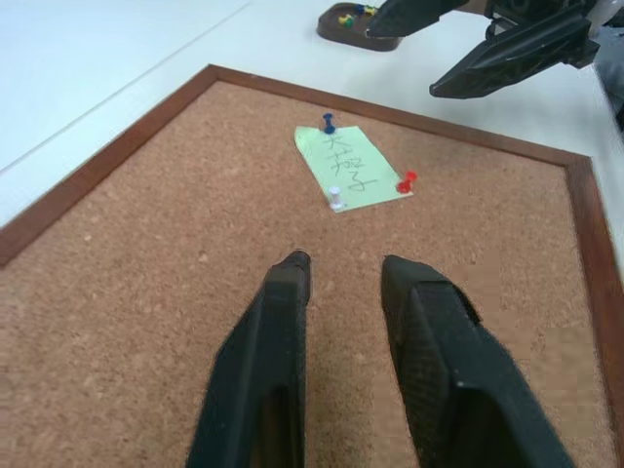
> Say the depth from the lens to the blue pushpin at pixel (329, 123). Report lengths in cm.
Approximately 25.7 centimeters.
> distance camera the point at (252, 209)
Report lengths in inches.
Looks like 8.1 inches.
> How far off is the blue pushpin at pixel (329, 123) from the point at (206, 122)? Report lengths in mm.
About 83 millimeters, straight-line.
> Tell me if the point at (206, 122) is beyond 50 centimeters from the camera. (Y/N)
N
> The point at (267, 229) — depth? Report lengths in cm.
Roughly 19.7 centimeters.
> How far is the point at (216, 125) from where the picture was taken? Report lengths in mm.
The camera is 257 millimeters from the point at (216, 125).
